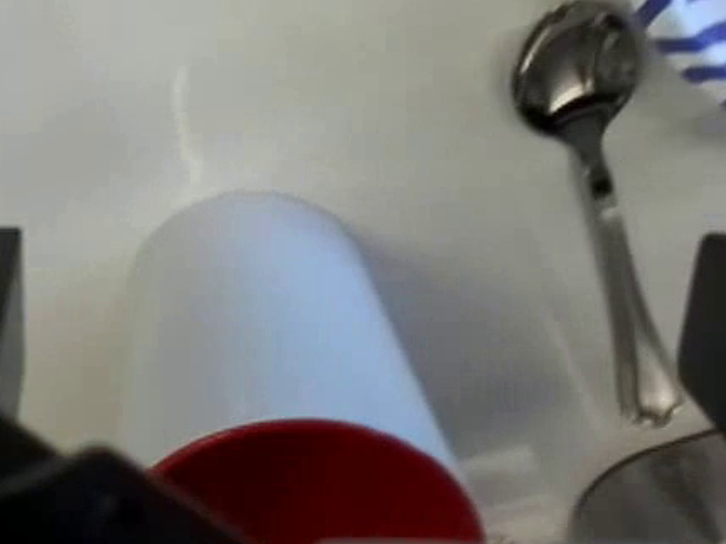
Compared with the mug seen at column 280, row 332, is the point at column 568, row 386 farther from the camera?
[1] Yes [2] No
[1]
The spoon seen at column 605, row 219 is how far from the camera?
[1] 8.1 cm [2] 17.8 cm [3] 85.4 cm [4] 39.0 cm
[4]
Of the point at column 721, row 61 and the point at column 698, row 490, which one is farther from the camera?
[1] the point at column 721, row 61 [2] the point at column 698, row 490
[2]
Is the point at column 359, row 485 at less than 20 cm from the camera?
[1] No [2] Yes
[1]
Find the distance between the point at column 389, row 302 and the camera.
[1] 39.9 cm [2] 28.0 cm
[1]
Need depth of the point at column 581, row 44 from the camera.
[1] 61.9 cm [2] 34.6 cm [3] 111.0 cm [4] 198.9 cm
[2]
